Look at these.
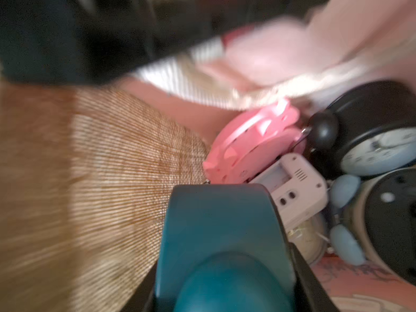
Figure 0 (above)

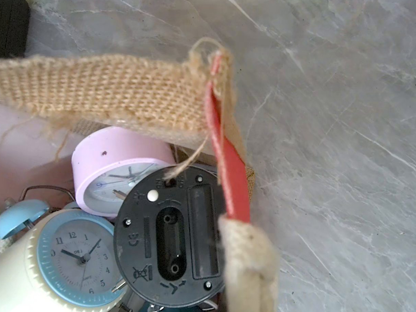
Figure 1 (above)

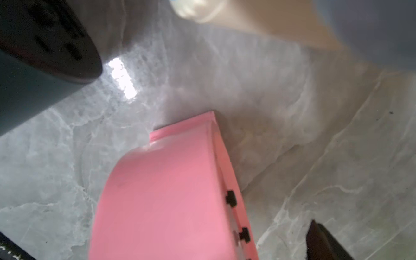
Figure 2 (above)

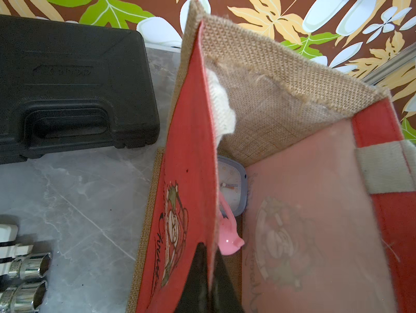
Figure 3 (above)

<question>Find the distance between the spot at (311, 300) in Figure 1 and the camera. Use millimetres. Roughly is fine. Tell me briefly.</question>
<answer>254mm.</answer>
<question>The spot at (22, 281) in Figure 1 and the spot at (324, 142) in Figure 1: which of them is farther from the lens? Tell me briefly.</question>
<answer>The spot at (324, 142) in Figure 1, I'd say.</answer>
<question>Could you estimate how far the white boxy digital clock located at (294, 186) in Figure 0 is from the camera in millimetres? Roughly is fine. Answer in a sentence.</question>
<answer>It's about 161mm away.</answer>
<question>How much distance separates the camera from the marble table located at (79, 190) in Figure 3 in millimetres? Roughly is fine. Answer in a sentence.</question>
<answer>I'd say 257mm.</answer>
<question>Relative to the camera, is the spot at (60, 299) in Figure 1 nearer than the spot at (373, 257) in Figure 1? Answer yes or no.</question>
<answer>Yes.</answer>
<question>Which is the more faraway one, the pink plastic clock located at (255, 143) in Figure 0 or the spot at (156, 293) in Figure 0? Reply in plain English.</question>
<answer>The pink plastic clock located at (255, 143) in Figure 0, by depth.</answer>
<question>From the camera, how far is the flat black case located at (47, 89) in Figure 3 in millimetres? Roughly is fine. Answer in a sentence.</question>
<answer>The depth is 224mm.</answer>
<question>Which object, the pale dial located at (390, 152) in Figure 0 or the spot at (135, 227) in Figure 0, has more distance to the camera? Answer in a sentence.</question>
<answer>The pale dial located at (390, 152) in Figure 0 is further away.</answer>
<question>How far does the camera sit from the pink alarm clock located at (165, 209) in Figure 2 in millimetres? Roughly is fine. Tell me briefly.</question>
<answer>Maybe 74mm.</answer>
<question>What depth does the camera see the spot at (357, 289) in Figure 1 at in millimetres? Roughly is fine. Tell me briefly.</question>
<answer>246mm, roughly.</answer>
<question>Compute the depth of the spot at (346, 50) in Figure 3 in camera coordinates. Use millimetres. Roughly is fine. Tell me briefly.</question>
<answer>Estimated at 548mm.</answer>
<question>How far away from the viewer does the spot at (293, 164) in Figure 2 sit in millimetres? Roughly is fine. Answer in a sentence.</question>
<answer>The depth is 151mm.</answer>
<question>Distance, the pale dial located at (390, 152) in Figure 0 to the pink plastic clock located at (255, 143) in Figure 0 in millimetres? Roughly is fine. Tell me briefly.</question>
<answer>~116mm</answer>
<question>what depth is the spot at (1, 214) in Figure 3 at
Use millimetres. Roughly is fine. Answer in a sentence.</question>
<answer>The depth is 221mm.</answer>
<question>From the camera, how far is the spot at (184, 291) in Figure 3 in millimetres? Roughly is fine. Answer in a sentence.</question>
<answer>I'd estimate 65mm.</answer>
